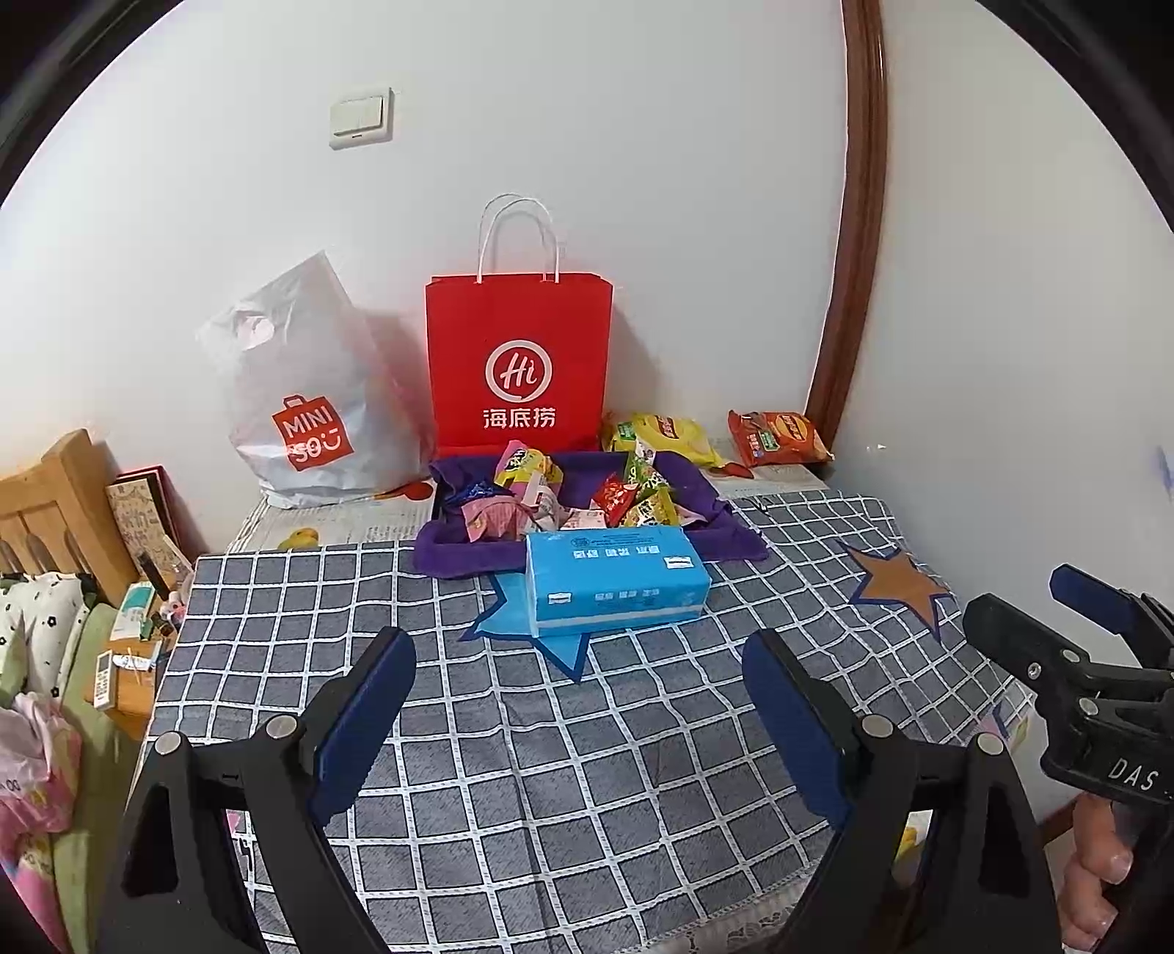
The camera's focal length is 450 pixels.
Query: If the gripper is at the image centre, which way, left or right, must it move in the image to reach the orange chip bag at (764, 435)?
Result: right
Query: Which side of the orange chip bag at (764, 435) do I nudge, right or left, so it ends up farther from the middle of the image?
Result: left
